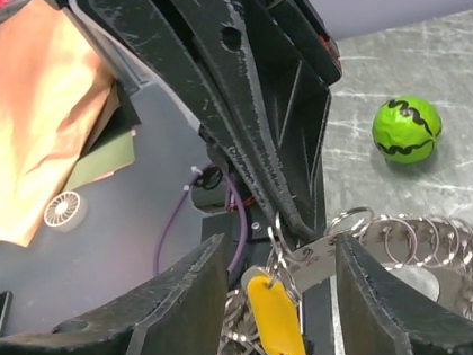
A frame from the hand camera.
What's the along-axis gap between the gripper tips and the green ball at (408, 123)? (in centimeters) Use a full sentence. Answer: Projected onto the approach axis, the distance from the fingertips to the green ball at (408, 123) comes to 30.3 centimeters.
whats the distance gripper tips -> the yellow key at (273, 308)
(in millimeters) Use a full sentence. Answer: Distance from the claw tips to the yellow key at (273, 308) is estimated at 37 millimeters.
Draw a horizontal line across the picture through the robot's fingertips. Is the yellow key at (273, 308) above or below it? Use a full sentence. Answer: The yellow key at (273, 308) appears below the robot's fingertips in the picture.
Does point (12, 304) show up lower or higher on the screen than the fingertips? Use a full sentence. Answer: In the frame, point (12, 304) appears lower than the fingertips.
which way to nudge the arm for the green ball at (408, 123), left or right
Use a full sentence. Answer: Relative to the end effector, the green ball at (408, 123) falls on the right.
